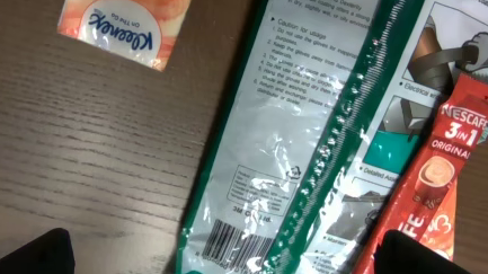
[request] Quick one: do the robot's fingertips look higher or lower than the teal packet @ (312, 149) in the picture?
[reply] In the picture, the robot's fingertips appear lower than the teal packet @ (312, 149).
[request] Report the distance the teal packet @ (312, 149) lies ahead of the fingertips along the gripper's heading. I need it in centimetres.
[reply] I'd say 9.9 centimetres.
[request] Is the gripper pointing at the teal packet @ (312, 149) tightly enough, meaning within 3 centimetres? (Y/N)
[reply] N
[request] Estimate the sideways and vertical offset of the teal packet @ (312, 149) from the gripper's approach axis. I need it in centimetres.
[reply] Shift 5.0 centimetres to the right and 2.8 centimetres down.
